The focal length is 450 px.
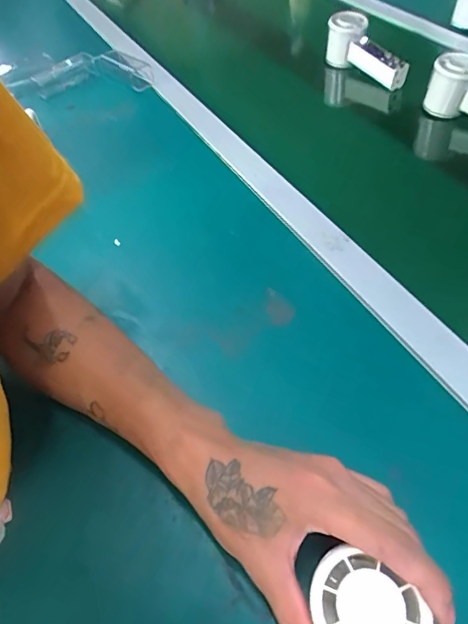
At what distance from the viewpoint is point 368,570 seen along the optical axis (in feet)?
0.728

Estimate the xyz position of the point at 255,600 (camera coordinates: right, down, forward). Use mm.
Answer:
(13, 175, 269)

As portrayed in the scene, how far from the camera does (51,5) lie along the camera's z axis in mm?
1256

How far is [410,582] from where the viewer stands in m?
0.210

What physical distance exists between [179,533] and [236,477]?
81 mm

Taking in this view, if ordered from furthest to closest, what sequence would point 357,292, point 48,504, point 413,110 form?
1. point 413,110
2. point 357,292
3. point 48,504

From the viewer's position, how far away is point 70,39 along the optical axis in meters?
1.228

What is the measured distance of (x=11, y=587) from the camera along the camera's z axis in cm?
28.8

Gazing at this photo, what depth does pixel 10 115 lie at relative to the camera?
0.836ft

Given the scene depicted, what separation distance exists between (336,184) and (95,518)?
73.4 centimetres

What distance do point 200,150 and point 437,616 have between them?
57.2cm

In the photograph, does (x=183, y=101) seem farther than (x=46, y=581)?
Yes

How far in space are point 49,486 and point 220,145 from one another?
49.6 centimetres

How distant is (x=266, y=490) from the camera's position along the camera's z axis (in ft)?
0.786

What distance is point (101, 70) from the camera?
77.5 cm

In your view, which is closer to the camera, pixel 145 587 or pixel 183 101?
pixel 145 587

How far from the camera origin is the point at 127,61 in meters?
0.762

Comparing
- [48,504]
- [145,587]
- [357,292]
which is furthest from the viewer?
[357,292]

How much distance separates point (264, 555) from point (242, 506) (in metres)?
0.028

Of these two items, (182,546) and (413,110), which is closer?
(182,546)

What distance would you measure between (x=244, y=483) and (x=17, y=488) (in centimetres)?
18.3

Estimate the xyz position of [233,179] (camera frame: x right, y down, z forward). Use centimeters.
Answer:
(-0.1, -16.7, 56.6)

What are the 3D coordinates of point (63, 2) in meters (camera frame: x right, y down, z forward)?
(-0.457, -0.828, 1.218)
